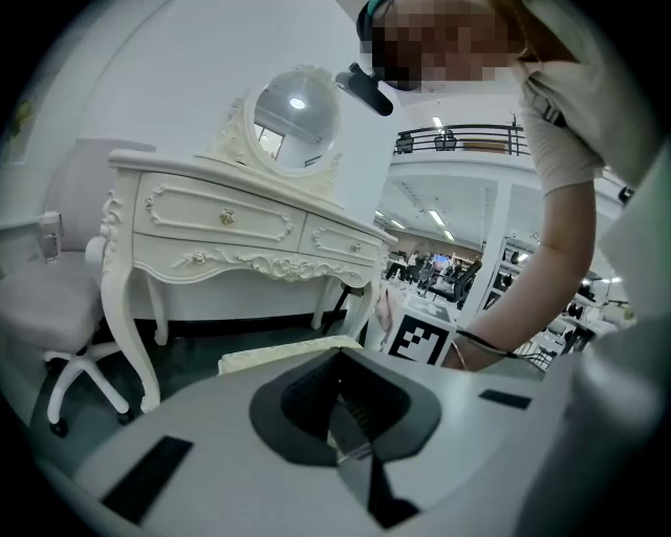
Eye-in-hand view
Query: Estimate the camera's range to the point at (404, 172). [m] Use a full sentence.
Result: The point at (404, 172) sits 2.80 metres from the camera.
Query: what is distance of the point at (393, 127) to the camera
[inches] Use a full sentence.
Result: In camera coordinates, the point at (393, 127) has a depth of 41 inches.
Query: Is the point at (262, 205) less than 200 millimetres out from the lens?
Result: no
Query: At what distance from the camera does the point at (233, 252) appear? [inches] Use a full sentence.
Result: Relative to the camera, the point at (233, 252) sits at a depth of 13 inches.
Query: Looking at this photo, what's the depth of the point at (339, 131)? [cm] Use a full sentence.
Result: From the lens, the point at (339, 131) is about 76 centimetres away.
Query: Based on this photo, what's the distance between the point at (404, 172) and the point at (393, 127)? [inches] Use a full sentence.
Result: distance from the point at (404, 172) to the point at (393, 127) is roughly 84 inches
